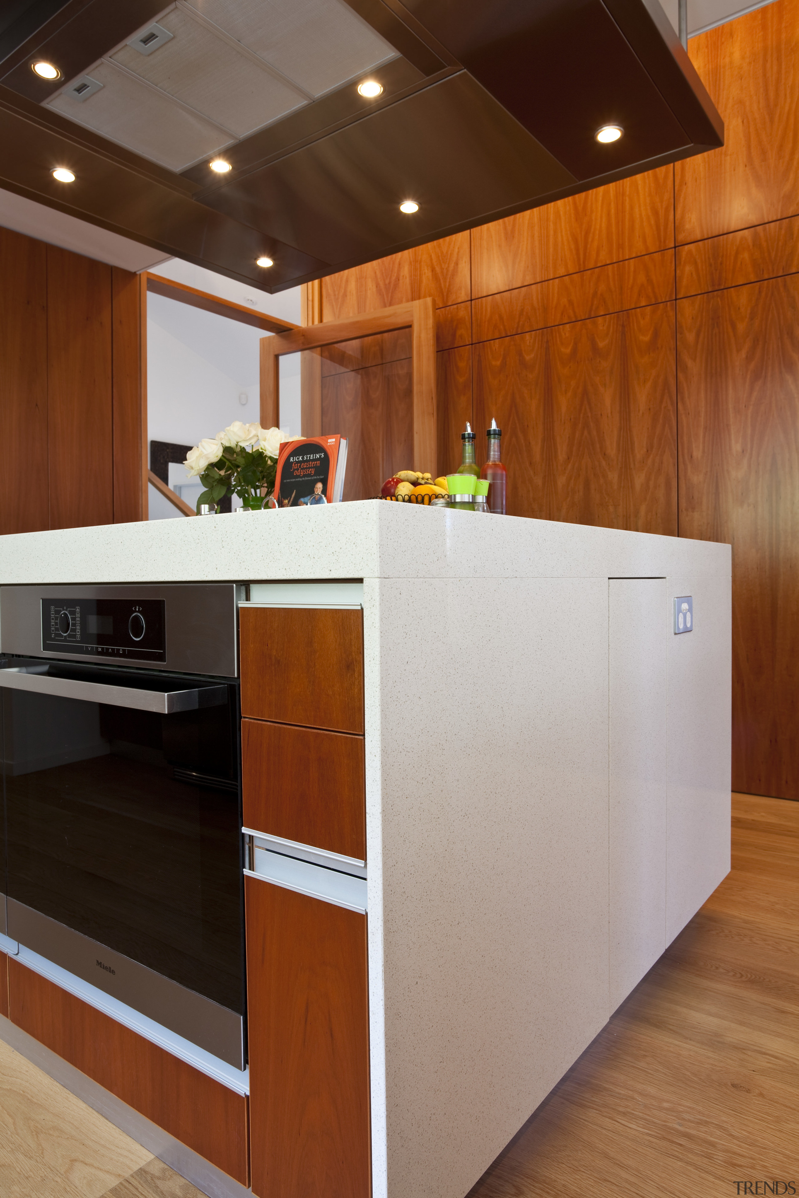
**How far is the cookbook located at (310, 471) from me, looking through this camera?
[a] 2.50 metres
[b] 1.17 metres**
[a]

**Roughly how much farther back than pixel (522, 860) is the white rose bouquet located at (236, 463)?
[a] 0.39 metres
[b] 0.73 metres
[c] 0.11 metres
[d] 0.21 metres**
[b]

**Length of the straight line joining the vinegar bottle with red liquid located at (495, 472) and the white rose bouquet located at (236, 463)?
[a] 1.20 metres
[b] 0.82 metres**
[b]

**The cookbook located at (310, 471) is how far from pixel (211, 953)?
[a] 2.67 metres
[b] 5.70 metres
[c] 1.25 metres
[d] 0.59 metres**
[c]

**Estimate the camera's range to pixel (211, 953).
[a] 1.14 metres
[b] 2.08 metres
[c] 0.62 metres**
[b]

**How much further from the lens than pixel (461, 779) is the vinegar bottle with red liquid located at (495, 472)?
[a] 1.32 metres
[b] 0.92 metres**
[b]

